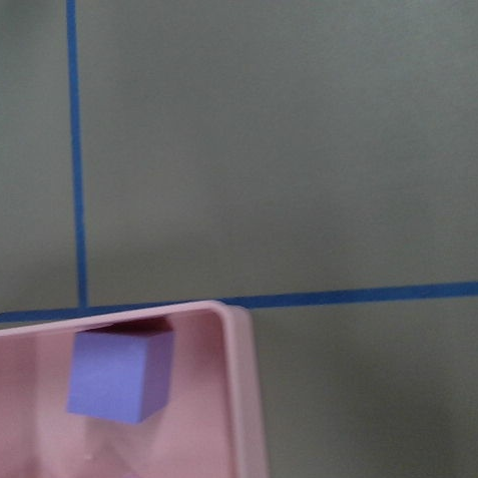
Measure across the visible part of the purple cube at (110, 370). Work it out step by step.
Actual size ≈ 8.0 cm
Endpoints: (72, 366), (170, 377)
Size in the image = √((170 - 72)² + (377 - 366)²) = 99 px
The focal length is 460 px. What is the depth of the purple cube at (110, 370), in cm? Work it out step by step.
Distance = focal length × actual size / size in the image = 460 × 8.0 / 99 = 37.2 cm
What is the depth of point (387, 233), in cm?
34.5
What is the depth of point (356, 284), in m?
0.350
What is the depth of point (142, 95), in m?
0.419
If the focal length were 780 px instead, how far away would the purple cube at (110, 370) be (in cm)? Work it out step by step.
Distance = focal length × actual size / size in the image = 780 × 8.0 / 99 = 63.0 cm
